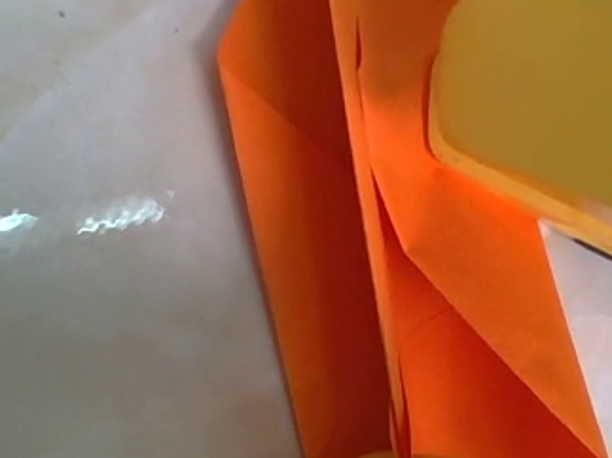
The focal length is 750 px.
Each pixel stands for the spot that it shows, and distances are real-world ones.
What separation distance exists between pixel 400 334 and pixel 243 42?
4.0cm

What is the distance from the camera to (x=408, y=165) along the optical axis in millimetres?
92

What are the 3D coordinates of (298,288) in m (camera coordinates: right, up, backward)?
(-0.001, -0.007, -0.087)

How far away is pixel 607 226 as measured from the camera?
0.07 m

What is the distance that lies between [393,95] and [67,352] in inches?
1.83

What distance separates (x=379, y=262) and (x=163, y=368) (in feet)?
0.09

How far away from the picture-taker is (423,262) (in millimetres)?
93

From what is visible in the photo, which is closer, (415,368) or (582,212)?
(582,212)

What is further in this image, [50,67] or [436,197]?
[436,197]

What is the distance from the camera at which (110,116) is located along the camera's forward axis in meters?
0.08

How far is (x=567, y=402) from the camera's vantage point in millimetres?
109

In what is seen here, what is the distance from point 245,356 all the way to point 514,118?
0.132 ft

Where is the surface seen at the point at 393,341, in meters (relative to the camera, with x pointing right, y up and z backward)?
(0.011, -0.014, -0.091)

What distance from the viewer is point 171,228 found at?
0.264 ft

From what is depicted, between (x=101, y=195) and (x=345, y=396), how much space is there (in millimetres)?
37

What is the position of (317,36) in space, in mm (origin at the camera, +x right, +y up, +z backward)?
(1, 22, -87)

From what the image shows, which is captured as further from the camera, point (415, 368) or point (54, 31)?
point (415, 368)

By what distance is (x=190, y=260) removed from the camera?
0.08 metres

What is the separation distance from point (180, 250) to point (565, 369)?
6.2cm

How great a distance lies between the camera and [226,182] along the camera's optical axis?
0.08 meters

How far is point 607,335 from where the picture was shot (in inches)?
4.81
